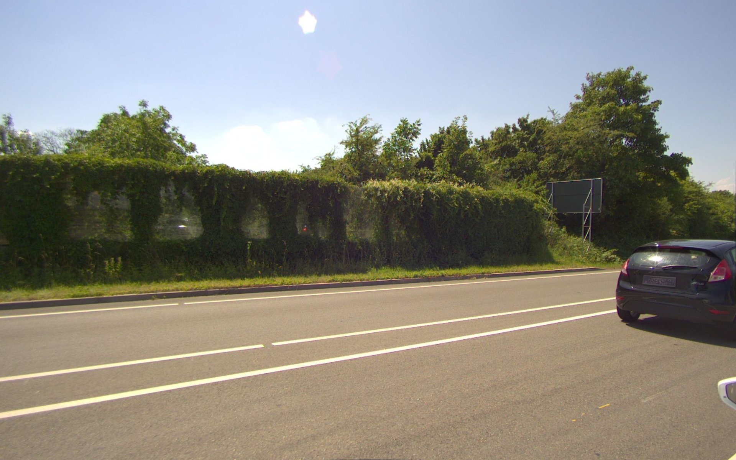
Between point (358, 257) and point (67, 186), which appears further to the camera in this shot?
point (358, 257)

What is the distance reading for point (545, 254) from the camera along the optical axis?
18.5m

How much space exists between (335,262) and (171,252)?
488cm

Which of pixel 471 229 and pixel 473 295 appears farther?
pixel 471 229

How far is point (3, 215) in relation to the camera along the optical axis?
9261 mm

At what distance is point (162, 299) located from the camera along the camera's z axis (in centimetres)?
744

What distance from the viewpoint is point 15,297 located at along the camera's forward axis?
693 centimetres

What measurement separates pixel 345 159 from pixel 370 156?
281cm

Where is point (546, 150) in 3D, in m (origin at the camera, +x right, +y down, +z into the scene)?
(12.34, -5.52, 26.46)

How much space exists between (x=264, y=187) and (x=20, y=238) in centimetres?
618

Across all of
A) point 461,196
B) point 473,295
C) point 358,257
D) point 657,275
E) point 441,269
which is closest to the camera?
point 657,275

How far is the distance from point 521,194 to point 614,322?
40.8ft

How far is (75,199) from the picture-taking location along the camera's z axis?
1018 cm

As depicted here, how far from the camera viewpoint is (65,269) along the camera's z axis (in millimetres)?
9131

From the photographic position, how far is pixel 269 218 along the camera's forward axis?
1231cm

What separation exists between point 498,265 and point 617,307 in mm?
8262

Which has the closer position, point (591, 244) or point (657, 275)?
point (657, 275)

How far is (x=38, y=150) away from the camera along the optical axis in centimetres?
1110

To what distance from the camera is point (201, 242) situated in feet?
36.7

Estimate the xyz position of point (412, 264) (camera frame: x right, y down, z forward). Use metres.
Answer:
(1.53, 1.11, 13.79)

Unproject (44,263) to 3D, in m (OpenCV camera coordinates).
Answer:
(-8.16, 0.75, 9.44)

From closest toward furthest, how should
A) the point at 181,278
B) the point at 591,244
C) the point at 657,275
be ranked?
the point at 657,275 → the point at 181,278 → the point at 591,244

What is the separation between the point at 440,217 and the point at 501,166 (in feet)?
42.2
